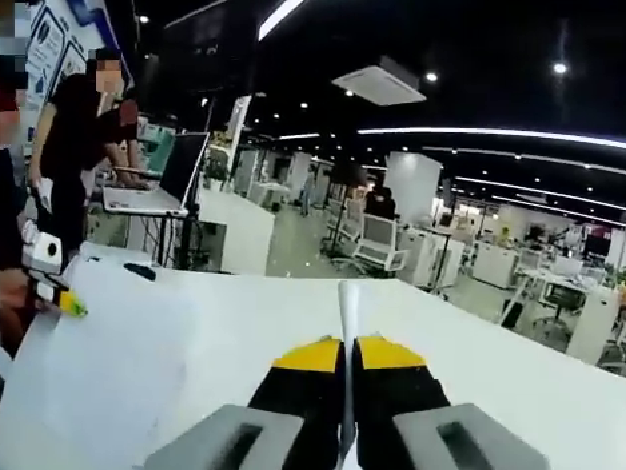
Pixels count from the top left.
Prompt: Which is farther out, pixel column 485, row 293 or pixel column 240, row 118? Return JSON.
Response: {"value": "pixel column 485, row 293"}

Prompt: Measure how far pixel column 417, row 271 and pixel column 523, row 72 are from each other. Answer in m. Return JSON.
Response: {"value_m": 2.80}

Prompt: depth of pixel column 274, row 200
Answer in m. Return JSON.
Response: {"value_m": 5.26}

Prompt: depth of pixel column 523, row 72
Answer in m. Return JSON.
Response: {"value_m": 1.96}

Prompt: How far into the scene is pixel column 407, row 68, counting from the camera (m)? Return JSON.
Response: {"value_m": 2.85}

Prompt: From where the camera sits, does pixel column 178, row 20 lie nearer than pixel column 417, row 271? Return JSON.
Response: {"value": true}

Prompt: Say how far pixel column 240, row 118 is from pixel column 178, row 20. Answer in m. Return JSON.
Response: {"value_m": 2.81}

Prompt: how far apart pixel column 485, row 293 and pixel column 407, row 68
Answer in m. Return JSON.
Response: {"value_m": 3.71}

